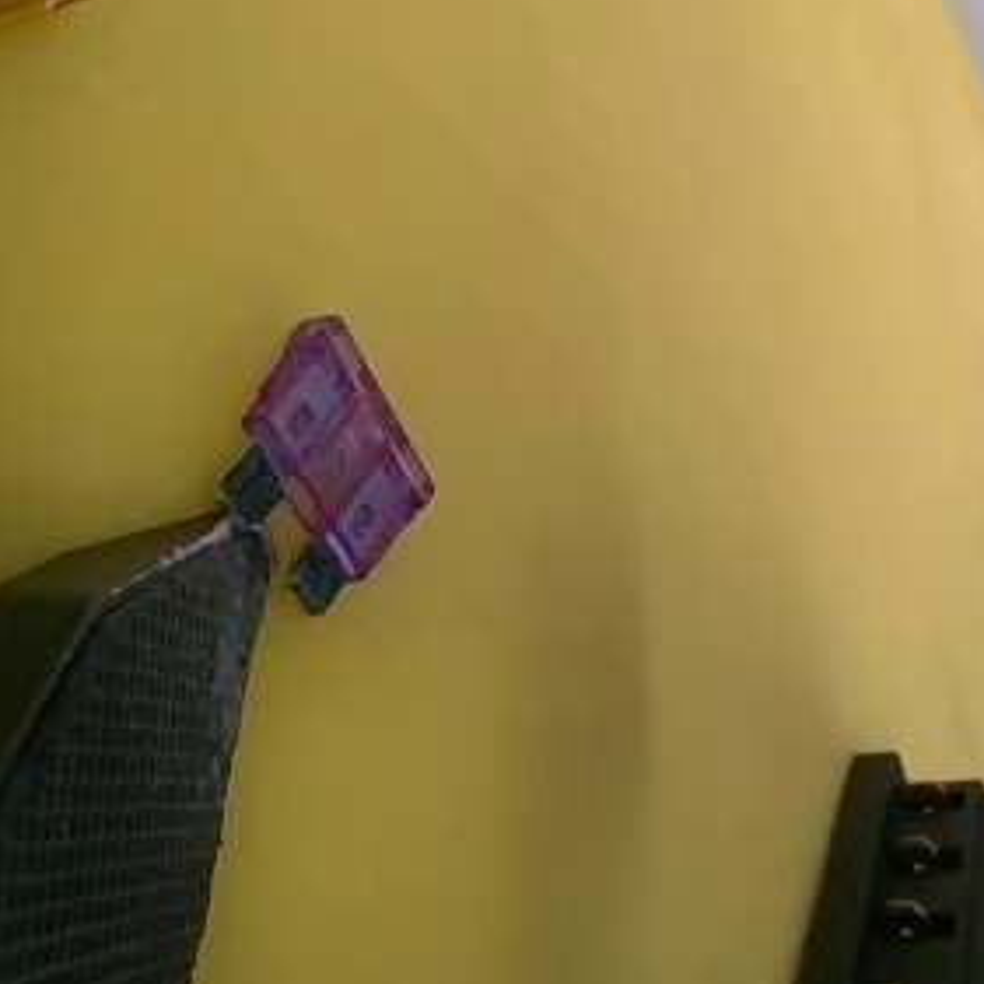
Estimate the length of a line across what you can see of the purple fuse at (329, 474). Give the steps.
Physical size ≈ 1.7 cm
Opposite edges: (265, 381), (385, 554)
Size in pixels = √((385 - 265)² + (554 - 381)²) = 211 px
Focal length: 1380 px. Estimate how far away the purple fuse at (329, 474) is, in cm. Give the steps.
Depth = focal length × physical size / size in pixels = 1380 × 1.7 / 211 = 11.1 cm
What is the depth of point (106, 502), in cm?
9.1
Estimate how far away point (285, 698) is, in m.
0.10
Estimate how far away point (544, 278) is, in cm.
15.8
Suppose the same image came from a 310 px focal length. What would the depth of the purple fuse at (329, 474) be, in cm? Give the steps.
Depth = focal length × physical size / size in pixels = 310 × 1.7 / 211 = 2.5 cm
